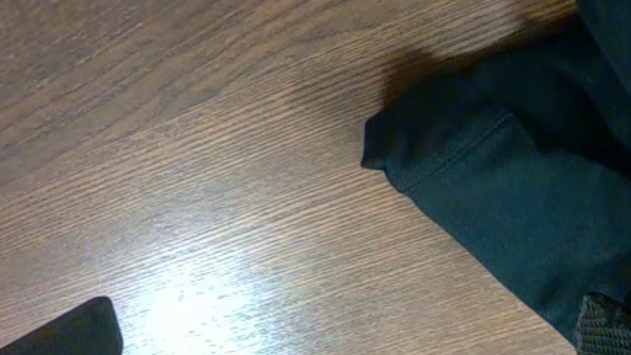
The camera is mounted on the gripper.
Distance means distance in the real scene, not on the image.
Query: Could you work out the distance between the spot at column 58, row 240 and the spot at column 12, row 149? A rough figure will do.
Result: 48 mm
Query: Camera-to-spot at column 58, row 240 range? A rough figure will do.
Result: 238 mm
Query: How far from the camera would you say the spot at column 55, row 122 is? A rough figure will do.
Result: 210 mm
Query: Roughly how far is the spot at column 333, row 138 from the spot at column 308, row 156 in the actual scene? A rough figure will do.
Result: 13 mm
Query: Give me the range from the camera to the spot at column 333, row 138. A rough figure will do.
Result: 198 mm
